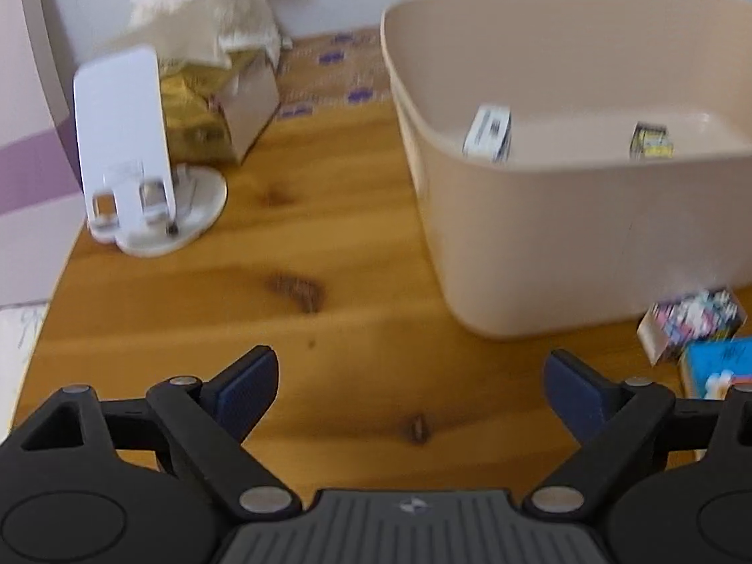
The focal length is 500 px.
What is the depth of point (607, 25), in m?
0.32
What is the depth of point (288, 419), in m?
0.22
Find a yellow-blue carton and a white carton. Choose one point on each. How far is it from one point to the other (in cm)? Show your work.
Yellow-blue carton: pixel (648, 139), depth ~ 32.1 cm
White carton: pixel (487, 131), depth ~ 26.5 cm
Gap across the image ~ 12.7 cm
Depth gap = 32.1 - 26.5 = 5.6 cm
Distance = sqrt(gap across the image**2 + depth gap**2) = sqrt(12.7**2 + 5.6**2) = 13.9 cm
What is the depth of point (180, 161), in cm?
37.3
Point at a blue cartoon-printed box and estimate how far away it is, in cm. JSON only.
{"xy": [727, 367], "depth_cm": 19.5}
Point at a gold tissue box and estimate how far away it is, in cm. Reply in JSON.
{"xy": [211, 113], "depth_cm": 34.2}
